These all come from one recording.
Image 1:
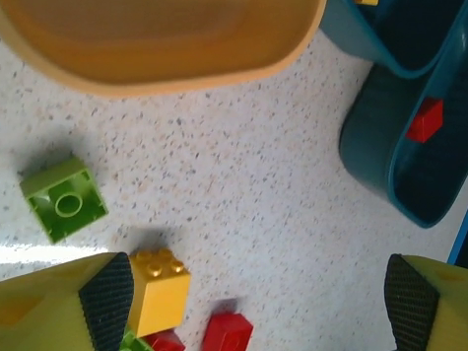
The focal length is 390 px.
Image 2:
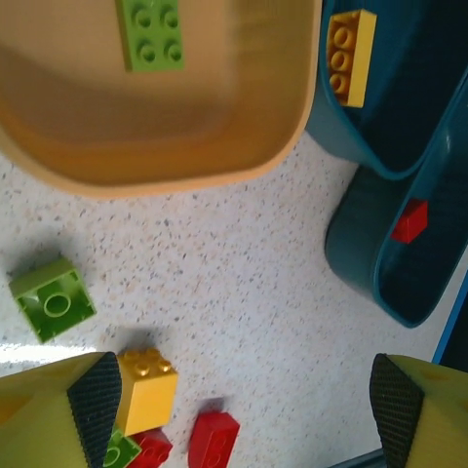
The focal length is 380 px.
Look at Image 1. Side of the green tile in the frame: left.
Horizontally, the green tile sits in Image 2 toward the left.
